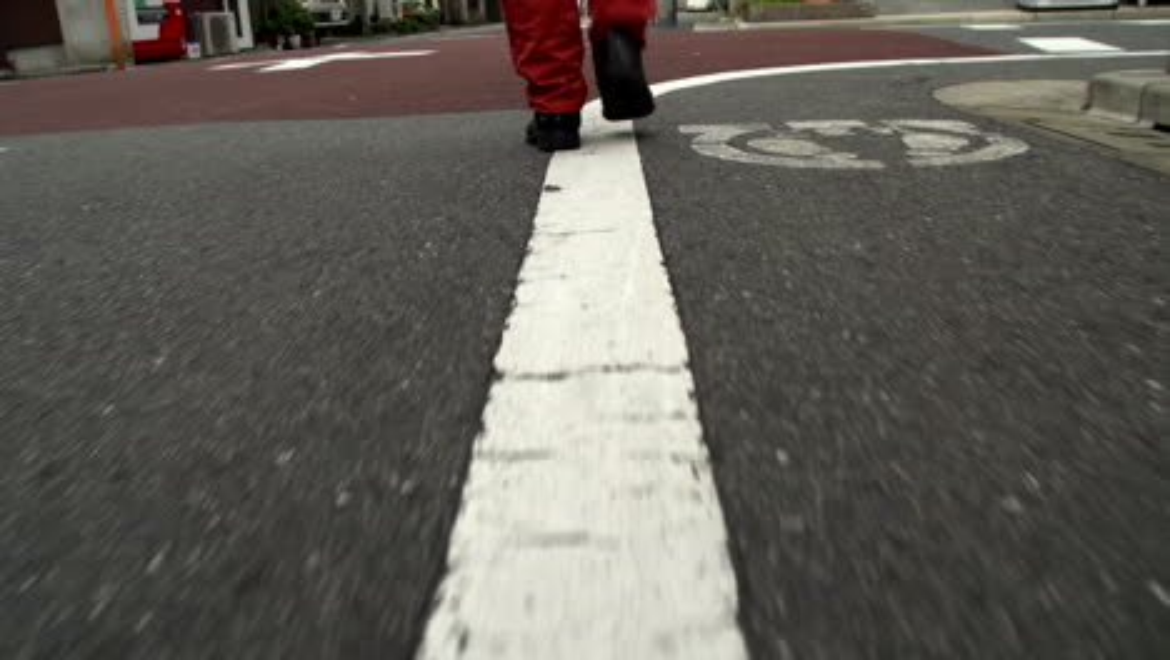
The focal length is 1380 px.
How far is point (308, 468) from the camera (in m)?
1.659
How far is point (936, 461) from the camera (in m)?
1.641
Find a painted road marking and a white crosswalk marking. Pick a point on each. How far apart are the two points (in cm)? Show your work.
Painted road marking: pixel (826, 158), depth ≈ 246.6 cm
White crosswalk marking: pixel (1068, 46), depth ≈ 469.3 cm
Offset across the image ≈ 138.3 cm
Depth offset = 469.3 - 246.6 = 222.7 cm
Distance = √(offset across the image² + depth offset²) = √(138.3² + 222.7²) = 262.1 cm
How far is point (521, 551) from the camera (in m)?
1.583
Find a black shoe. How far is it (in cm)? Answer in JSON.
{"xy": [621, 76], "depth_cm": 263.5}
